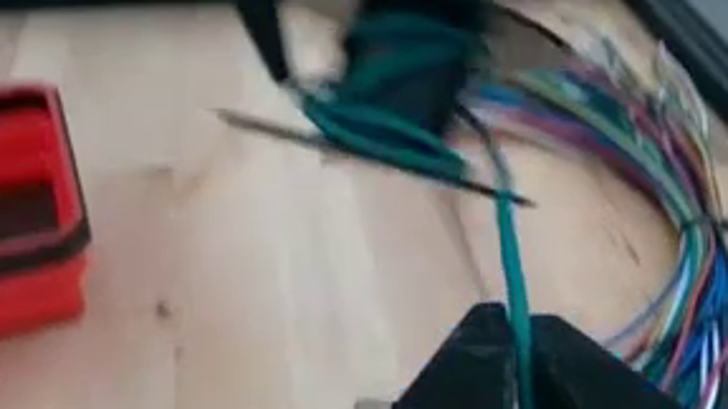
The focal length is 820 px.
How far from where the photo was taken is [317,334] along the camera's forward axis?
346mm

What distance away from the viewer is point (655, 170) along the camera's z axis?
0.41 metres

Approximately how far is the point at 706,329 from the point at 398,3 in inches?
9.16

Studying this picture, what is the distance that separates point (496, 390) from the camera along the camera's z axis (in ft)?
0.26

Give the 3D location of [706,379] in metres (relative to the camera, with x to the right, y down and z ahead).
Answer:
(0.133, 0.068, 0.306)

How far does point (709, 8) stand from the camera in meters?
2.24

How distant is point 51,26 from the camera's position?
1.736ft

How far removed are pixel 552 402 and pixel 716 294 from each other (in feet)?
0.94

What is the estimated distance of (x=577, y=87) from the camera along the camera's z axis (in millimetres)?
467

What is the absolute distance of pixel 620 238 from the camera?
394 mm

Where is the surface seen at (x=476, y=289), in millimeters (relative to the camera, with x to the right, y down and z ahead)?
(51, 38, 366)

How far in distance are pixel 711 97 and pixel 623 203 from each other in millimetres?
120

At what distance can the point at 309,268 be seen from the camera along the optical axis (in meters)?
0.37

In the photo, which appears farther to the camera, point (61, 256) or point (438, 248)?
point (438, 248)

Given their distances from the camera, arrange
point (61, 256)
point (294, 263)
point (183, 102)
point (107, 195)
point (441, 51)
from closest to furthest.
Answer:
point (441, 51)
point (61, 256)
point (294, 263)
point (107, 195)
point (183, 102)

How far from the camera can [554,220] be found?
403 millimetres

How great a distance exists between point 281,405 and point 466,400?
0.25m

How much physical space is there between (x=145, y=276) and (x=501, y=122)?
20.7cm

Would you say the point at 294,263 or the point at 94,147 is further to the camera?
the point at 94,147

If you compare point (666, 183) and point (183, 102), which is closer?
point (666, 183)

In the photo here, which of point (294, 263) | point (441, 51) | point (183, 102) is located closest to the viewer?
point (441, 51)

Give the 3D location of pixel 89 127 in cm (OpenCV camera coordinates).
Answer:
(-14.4, -4.1, 45.1)

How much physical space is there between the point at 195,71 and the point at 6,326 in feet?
0.68
